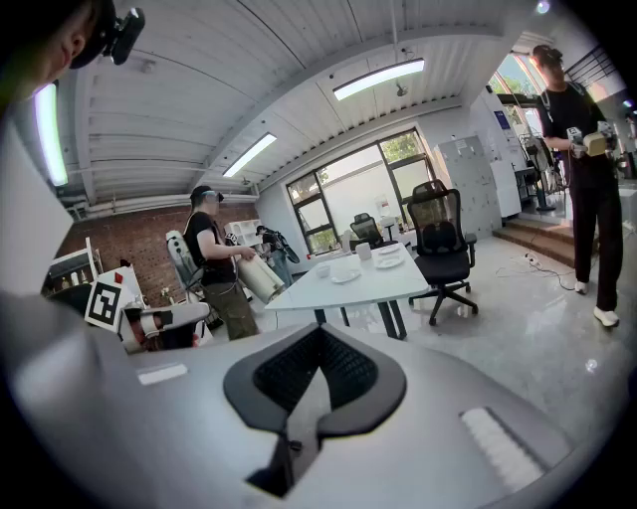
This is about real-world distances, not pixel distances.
<question>I want to know how far pixel x=378, y=122 is from pixel x=308, y=190.</question>
<answer>~2.33 m.</answer>
<question>Depth to pixel x=308, y=190, please.</question>
<answer>~3.84 m.</answer>
<question>Depth to pixel x=304, y=187, please.</question>
<answer>~3.85 m.</answer>
<question>Tell me how far into the scene pixel x=421, y=261 sits, measured from the camera.</question>
<answer>~1.23 m.</answer>
<question>Pixel x=289, y=159: less than 2.6 m from camera? Answer yes or no.</question>
<answer>No.</answer>
<question>Pixel x=289, y=159 is how far from pixel x=238, y=269?</question>
<answer>~3.19 m.</answer>
<question>What's the spatial distance between pixel x=402, y=173 and pixel x=304, y=187?</question>
<answer>~2.46 m.</answer>
<question>Which is further off, pixel x=238, y=269 or pixel x=402, y=173?</question>
<answer>Pixel x=402, y=173.</answer>
